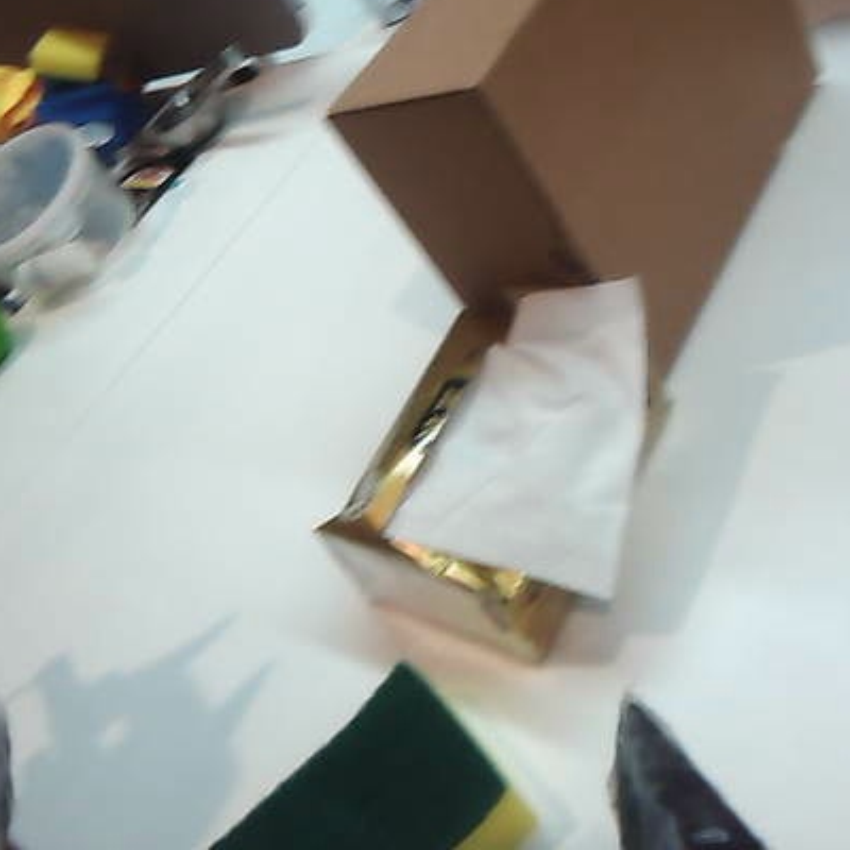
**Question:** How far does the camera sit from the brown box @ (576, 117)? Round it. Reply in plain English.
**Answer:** The z-distance from the camera to the brown box @ (576, 117) is 15 inches.

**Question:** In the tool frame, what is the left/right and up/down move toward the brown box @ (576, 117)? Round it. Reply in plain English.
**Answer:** To line the gripper up with the brown box @ (576, 117) in its own frame, it should move 3 inches to the right and 2 inches down.

